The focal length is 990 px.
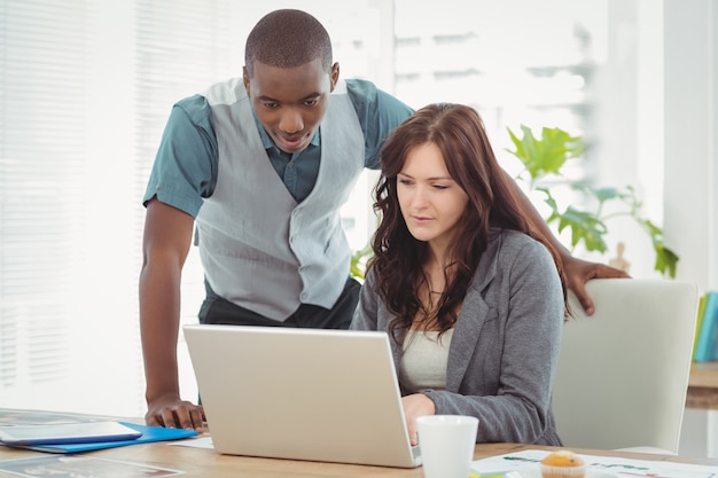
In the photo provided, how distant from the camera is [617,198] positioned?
12.8ft

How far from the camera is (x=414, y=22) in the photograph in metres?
4.28

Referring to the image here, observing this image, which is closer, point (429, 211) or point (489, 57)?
point (429, 211)

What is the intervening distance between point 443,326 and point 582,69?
2366 mm

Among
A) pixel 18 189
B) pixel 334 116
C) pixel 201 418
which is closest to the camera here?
pixel 201 418

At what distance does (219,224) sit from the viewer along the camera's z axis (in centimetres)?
243

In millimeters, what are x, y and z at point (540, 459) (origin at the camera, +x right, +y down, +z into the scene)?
(257, 311, 1401)

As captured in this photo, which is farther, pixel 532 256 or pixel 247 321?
pixel 247 321

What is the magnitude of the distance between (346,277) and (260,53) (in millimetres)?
771

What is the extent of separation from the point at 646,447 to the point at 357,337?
2.89 feet

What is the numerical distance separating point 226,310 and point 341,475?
1217 millimetres

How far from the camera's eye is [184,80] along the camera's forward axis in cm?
419

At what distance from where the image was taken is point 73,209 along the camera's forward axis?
3.86 metres

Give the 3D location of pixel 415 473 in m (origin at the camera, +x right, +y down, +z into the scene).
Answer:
(0.07, 0.31, 1.31)

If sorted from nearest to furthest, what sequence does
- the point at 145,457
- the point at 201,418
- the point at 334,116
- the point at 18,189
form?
1. the point at 145,457
2. the point at 201,418
3. the point at 334,116
4. the point at 18,189

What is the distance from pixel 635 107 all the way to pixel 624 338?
209 cm

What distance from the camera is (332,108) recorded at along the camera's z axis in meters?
2.40

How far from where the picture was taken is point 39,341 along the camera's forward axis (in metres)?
3.75

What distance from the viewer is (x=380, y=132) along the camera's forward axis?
245 cm

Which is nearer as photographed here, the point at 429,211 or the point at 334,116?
the point at 429,211

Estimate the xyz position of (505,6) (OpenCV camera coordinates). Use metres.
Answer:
(0.61, -0.97, 4.12)

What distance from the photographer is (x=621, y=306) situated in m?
2.01

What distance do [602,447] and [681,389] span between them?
0.20 meters
